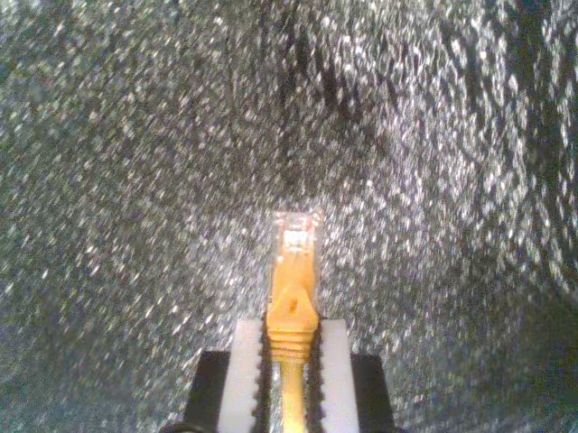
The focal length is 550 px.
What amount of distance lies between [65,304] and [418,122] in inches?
8.06

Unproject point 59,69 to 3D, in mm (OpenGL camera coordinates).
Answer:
(-109, 67, -256)

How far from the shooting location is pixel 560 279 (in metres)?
0.305

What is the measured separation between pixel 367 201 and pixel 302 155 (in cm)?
4.2

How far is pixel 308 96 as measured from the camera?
26.8cm

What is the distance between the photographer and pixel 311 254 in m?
0.128

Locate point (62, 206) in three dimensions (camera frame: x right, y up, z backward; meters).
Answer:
(-0.116, 0.004, -0.276)

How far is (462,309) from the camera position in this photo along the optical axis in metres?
0.306

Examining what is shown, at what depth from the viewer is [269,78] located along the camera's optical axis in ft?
0.869

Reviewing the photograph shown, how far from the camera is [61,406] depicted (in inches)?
11.98

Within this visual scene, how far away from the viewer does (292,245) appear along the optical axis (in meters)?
0.128

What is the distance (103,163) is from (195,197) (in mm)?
47

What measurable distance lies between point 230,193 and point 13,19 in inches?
4.94

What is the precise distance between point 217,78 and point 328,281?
0.395 ft

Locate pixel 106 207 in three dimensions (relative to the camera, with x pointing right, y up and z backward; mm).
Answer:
(-95, 3, -278)

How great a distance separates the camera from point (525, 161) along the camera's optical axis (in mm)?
281

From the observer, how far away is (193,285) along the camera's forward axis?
0.960ft

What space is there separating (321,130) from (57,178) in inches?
5.18
